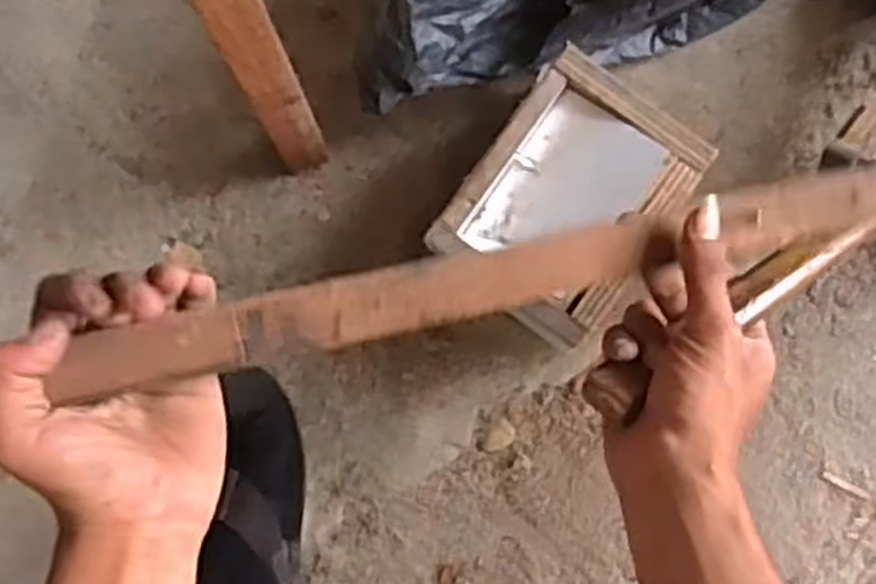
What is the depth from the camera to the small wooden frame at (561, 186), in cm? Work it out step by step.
Edges: (660, 110), (510, 319)
Physical span parallel to the image plane ≈ 16.7 cm
Apparent span = √((660 − 510)² + (319 − 110)²) = 257 px
Focal length ≈ 980 px
Distance from the camera = focal length × physical span / apparent span = 980 × 16.7 / 257 = 63.7 cm
